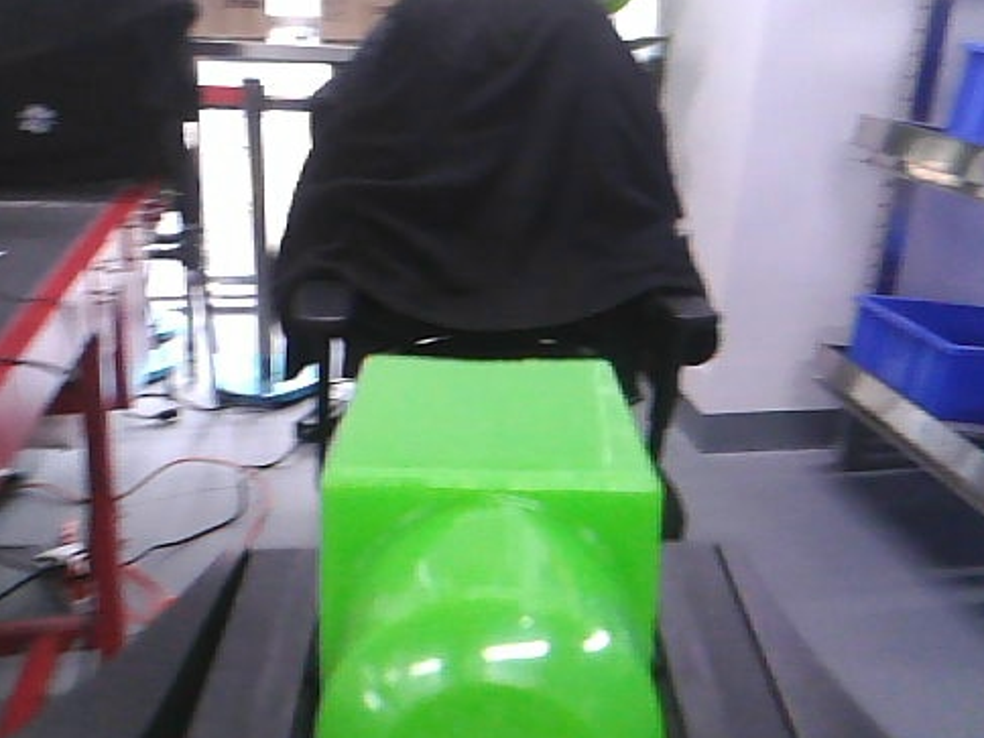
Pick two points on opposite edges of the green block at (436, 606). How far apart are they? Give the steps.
Actual size ≈ 3.1 cm
Endpoints: (318, 606), (657, 606)
Size in pixels = 657 - 318 = 339 px
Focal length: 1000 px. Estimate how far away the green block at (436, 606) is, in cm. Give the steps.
Distance from the camera = focal length · actual size / size in pixels = 1000 · 3.1 / 339 = 9.1 cm
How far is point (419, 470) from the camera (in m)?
0.093
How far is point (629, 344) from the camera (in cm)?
167.1
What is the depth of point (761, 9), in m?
2.185
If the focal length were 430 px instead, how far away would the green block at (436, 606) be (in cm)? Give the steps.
Distance from the camera = focal length · actual size / size in pixels = 430 · 3.1 / 339 = 3.9 cm
